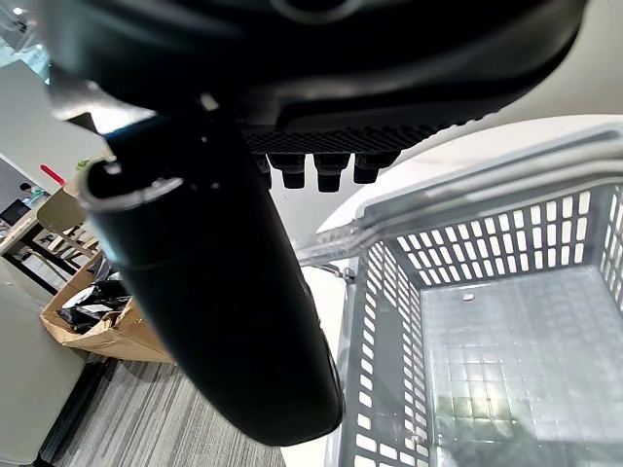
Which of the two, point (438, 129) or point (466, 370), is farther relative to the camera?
point (466, 370)

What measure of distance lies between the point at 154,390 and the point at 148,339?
320 mm

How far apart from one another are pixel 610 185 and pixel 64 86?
0.330 metres

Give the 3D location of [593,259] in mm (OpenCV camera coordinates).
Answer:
(306, 19, 316)

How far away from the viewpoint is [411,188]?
26.6 cm

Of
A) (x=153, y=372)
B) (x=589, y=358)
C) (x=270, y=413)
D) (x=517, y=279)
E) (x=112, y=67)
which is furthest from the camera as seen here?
(x=153, y=372)

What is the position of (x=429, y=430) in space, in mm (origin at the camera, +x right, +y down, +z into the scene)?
(126, 200, 310)

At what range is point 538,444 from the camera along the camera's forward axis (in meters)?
0.267

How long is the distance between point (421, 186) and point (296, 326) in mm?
235

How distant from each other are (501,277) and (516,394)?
0.134 meters

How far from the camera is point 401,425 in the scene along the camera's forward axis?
0.279 m

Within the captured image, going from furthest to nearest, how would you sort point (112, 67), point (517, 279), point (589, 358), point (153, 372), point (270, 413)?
point (153, 372) > point (517, 279) > point (589, 358) > point (270, 413) > point (112, 67)

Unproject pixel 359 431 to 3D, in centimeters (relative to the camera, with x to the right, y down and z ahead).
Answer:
(3.8, 14.7, 22.8)

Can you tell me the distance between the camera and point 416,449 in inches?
11.12

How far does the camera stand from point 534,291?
34.5 centimetres

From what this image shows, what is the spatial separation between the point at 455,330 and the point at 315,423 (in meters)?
0.348

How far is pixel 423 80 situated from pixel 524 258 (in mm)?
380

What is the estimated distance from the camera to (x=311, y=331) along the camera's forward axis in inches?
2.47

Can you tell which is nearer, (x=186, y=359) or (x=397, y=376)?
(x=186, y=359)

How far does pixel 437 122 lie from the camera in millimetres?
66

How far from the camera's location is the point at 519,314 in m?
0.341

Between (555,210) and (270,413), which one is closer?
(270,413)

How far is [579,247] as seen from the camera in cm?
31.6
